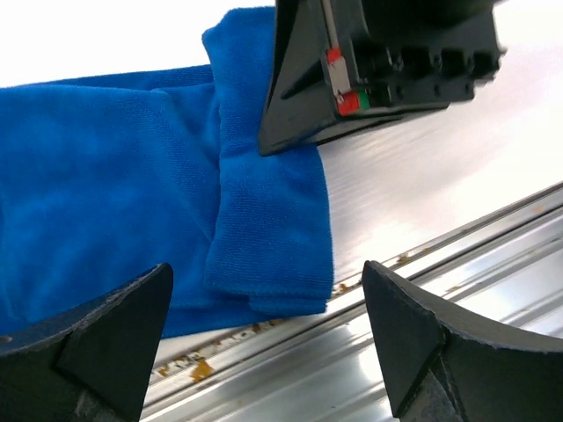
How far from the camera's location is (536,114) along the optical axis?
0.222m

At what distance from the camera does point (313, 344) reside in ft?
0.639

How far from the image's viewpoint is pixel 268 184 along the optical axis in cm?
17.1

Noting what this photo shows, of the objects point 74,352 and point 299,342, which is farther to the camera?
point 299,342

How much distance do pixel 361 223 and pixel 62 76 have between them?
0.220m

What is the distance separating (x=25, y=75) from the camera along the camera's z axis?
0.750 feet

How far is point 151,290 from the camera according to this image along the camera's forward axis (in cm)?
12.5

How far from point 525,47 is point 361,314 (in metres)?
0.213

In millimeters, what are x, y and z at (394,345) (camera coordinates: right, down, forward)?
(36, 42, 111)

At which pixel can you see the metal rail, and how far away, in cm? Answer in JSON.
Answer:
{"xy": [352, 352], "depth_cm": 19.3}

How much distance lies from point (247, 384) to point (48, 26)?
0.882 feet

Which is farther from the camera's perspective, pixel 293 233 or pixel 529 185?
pixel 529 185

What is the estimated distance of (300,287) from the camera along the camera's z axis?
0.558 feet

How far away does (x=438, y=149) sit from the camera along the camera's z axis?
21.7 centimetres

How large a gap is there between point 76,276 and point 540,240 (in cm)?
27.6

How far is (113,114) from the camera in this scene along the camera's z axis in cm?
19.0

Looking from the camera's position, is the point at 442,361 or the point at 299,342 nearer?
the point at 442,361

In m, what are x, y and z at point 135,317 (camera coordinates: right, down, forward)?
(-0.048, 0.033, 0.111)
